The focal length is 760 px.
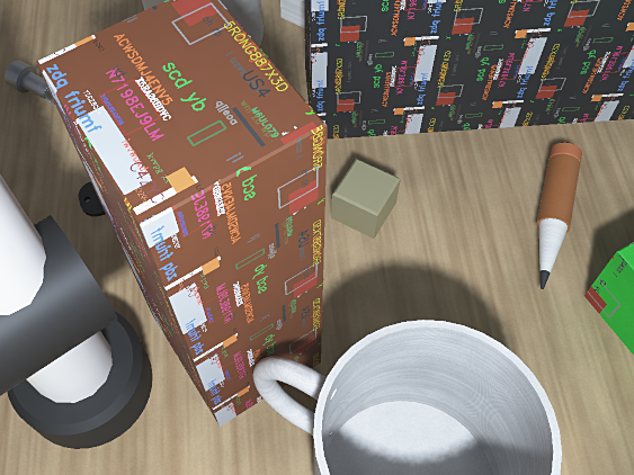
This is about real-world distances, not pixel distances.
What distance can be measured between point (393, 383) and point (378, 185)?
117 millimetres

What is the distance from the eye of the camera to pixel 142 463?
38.2 cm

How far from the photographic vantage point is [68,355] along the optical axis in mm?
321

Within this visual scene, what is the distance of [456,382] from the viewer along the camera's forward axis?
1.157 feet

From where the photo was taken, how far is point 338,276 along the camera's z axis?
43.4cm

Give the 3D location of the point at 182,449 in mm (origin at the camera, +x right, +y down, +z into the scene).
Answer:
(-68, 108, 386)

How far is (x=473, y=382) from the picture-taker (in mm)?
342

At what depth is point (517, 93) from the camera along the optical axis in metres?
0.46

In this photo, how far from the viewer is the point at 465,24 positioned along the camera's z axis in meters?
0.40

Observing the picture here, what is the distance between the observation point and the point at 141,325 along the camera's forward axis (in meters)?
0.42

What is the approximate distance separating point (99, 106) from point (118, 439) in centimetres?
21.7

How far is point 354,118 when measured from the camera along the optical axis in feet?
1.52

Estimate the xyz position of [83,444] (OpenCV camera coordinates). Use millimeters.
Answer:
(-116, 103, 374)

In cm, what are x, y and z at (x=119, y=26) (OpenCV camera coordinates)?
(-6.5, -6.9, 24.6)
